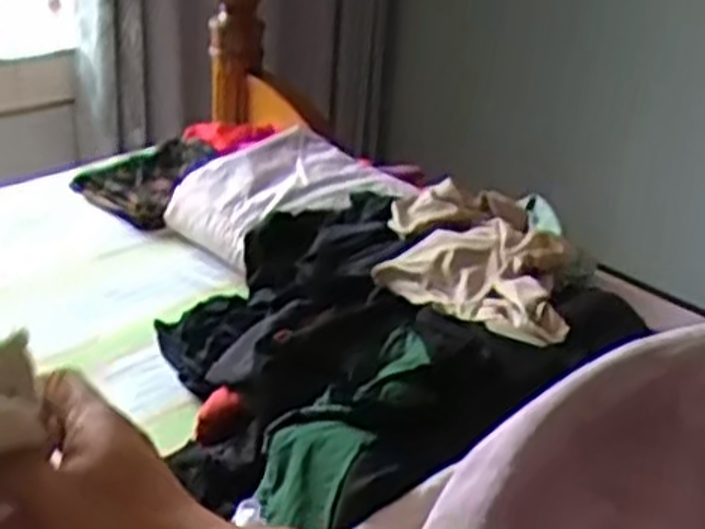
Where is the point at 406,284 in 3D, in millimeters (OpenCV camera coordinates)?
(63, 24, 1076)

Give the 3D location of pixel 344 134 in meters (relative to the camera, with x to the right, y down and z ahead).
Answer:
(-0.023, -0.401, 2.877)

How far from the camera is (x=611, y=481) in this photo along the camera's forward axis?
78.7 cm

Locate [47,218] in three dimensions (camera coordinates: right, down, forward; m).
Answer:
(-0.510, -0.077, 1.585)

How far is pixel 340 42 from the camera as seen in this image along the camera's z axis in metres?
2.60

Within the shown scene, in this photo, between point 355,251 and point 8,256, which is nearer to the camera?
point 355,251

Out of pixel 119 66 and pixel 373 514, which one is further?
pixel 119 66

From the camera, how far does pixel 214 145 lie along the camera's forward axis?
1692 millimetres

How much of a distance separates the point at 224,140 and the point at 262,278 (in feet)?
1.52

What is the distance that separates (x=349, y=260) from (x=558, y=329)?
0.32 metres

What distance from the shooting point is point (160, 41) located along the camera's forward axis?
91.08 inches

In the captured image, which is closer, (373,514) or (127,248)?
(373,514)

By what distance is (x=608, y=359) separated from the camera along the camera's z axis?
34.22 inches

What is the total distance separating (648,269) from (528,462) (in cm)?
196.7

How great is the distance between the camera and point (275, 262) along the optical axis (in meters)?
1.28

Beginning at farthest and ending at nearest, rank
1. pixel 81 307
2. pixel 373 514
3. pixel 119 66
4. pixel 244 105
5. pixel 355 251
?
1. pixel 119 66
2. pixel 244 105
3. pixel 81 307
4. pixel 355 251
5. pixel 373 514

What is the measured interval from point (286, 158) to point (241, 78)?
414 millimetres

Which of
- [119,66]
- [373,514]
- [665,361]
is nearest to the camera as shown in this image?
[373,514]

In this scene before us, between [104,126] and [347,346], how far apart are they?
150.5 centimetres

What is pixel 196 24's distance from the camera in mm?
2328

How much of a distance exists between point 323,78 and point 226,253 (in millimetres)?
1358

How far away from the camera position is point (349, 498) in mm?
785

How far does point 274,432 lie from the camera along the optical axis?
91.1 cm
